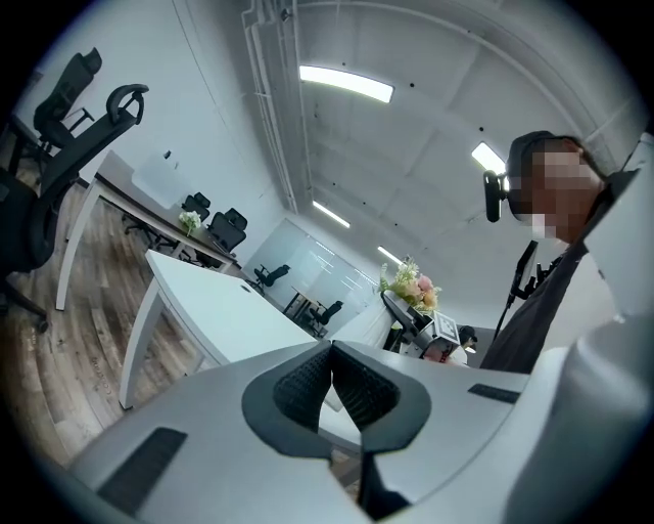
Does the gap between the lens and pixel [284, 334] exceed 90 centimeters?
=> nope
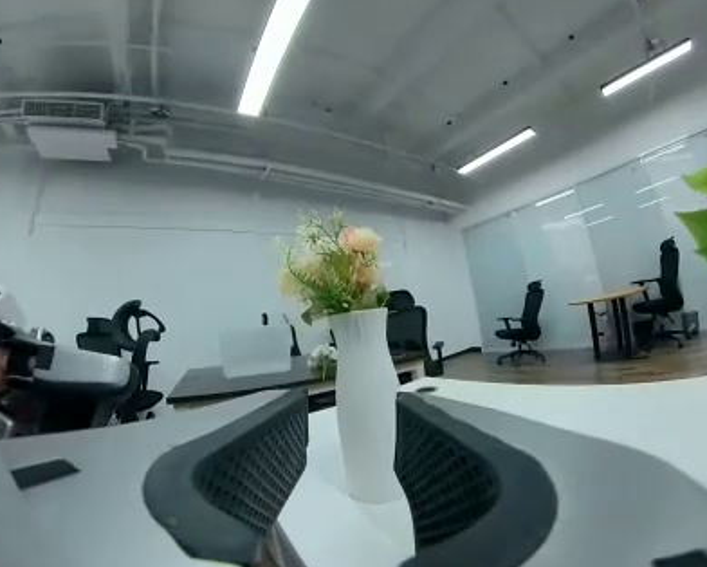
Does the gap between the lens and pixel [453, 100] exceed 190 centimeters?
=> yep
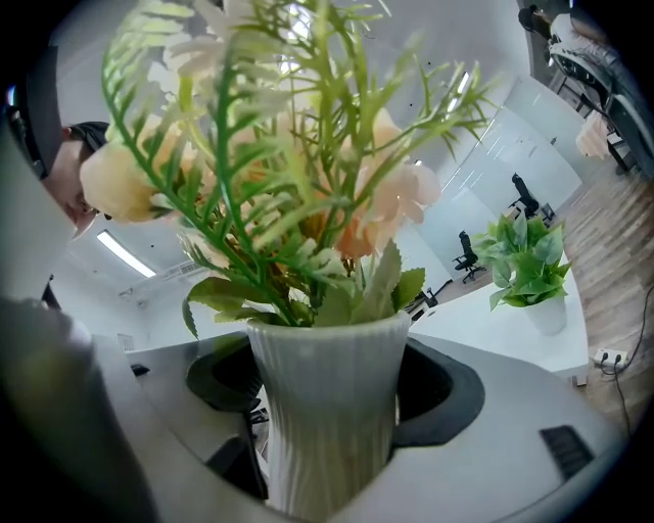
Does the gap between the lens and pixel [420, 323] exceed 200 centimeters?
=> nope
